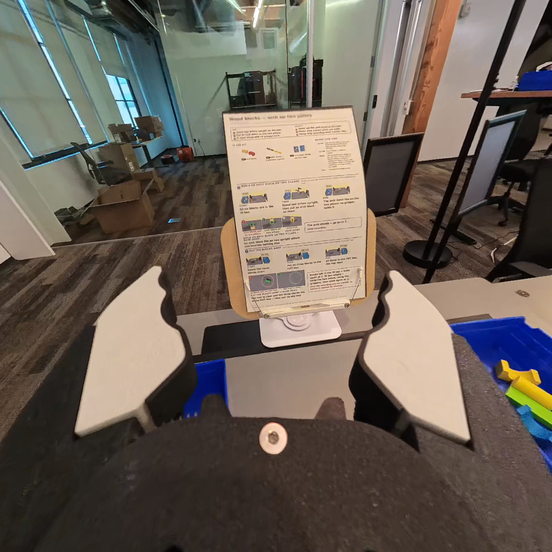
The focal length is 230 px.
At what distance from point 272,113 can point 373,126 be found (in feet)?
13.084

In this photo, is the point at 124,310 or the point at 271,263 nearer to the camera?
the point at 124,310

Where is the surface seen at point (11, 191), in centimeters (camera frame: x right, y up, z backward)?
(-279.5, 88.9, -244.8)

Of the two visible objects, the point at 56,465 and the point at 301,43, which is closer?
the point at 56,465

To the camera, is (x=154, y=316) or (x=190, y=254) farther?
(x=190, y=254)

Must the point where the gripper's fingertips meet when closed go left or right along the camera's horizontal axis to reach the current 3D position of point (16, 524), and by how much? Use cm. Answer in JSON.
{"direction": "left", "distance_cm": 4.5}

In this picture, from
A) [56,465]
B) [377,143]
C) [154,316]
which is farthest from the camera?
[377,143]

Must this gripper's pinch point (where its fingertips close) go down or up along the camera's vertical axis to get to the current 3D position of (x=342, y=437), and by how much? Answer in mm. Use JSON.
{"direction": "down", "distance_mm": 42}

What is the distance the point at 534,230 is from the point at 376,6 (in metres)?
3.690

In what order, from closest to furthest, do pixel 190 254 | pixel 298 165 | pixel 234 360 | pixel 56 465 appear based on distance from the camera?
pixel 56 465, pixel 298 165, pixel 234 360, pixel 190 254

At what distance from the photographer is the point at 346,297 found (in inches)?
21.54

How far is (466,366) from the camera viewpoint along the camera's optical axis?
0.231ft

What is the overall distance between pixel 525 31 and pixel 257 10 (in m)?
4.309

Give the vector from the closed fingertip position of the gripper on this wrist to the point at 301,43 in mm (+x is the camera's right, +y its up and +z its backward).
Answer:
(400, 3594, -3444)

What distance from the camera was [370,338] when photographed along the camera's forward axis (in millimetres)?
79

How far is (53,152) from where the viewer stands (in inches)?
134.65

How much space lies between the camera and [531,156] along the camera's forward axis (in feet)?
16.163

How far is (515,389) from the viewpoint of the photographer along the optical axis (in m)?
0.486

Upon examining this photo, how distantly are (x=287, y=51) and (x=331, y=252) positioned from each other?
4.900 meters

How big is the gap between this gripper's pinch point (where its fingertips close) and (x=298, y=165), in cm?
41.0

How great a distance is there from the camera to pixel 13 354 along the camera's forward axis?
1546 millimetres

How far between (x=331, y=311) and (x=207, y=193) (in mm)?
3974

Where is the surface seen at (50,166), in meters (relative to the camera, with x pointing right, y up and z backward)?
(-3.156, 1.531, -3.241)

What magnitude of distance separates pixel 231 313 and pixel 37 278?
2692 millimetres

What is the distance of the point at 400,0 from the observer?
285.0 cm

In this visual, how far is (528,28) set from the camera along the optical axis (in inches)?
140.28

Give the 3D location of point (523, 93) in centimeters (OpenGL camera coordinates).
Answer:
(168.9, 124.4, -157.9)
